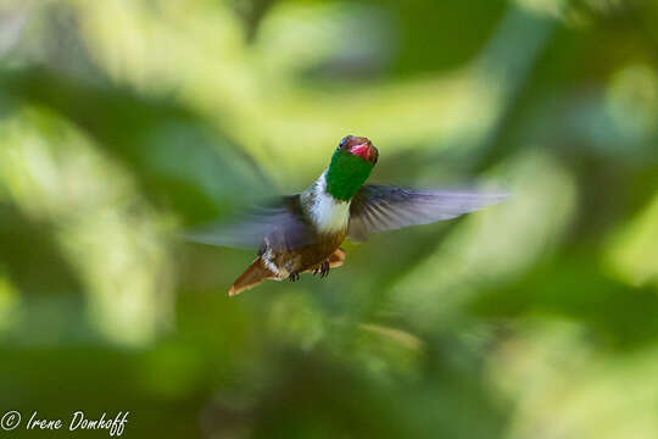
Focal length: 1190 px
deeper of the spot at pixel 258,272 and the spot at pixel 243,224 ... the spot at pixel 258,272
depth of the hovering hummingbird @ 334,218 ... 34 centimetres
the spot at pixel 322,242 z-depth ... 33 centimetres
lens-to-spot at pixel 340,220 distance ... 34 centimetres
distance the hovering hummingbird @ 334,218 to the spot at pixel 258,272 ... 3 centimetres
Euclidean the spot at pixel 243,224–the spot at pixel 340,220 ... 5 centimetres
